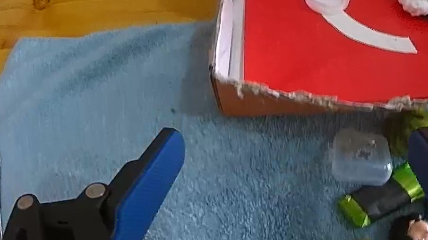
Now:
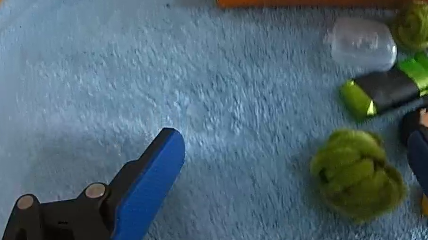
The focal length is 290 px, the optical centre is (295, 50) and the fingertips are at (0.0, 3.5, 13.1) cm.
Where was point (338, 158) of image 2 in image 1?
out of view
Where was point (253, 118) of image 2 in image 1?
[262, 229]
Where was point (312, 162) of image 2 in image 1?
out of view
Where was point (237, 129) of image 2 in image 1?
[248, 239]
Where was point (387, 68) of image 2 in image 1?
[383, 182]
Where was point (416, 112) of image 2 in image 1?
[406, 221]
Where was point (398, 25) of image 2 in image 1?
[395, 134]
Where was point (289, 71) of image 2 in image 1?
[293, 184]
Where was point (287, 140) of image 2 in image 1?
out of view
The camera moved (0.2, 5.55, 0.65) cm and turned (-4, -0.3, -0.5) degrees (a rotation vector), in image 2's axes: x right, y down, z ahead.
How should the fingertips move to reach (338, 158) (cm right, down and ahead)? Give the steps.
Same point in image 1: out of view, so can't triangulate
Depth: about 10.4 cm
Right of the camera: about 1.6 cm
Down from the camera: about 4.1 cm
Offset = (right, down, depth) - fingertips = (1.6, 4.1, 10.4) - (0.0, 3.5, 13.1) = (1.6, 0.6, -2.7) cm
Between the fingers? maybe
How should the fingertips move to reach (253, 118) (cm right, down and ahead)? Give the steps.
Same point in image 1: (262, 229)
Lens distortion: too large to triangulate
Depth: about 13.6 cm
Right of the camera = (x - centre x) * depth / focal length = (253 - 295) * 13.6 / 290 = -2.0 cm
Down from the camera = (y - centre y) * depth / focal length = (118 - 50) * 13.6 / 290 = 3.2 cm
Offset = (right, down, depth) - fingertips = (-2.0, 3.2, 13.6) - (0.0, 3.5, 13.1) = (-2.0, -0.3, 0.5) cm
Between the fingers? maybe
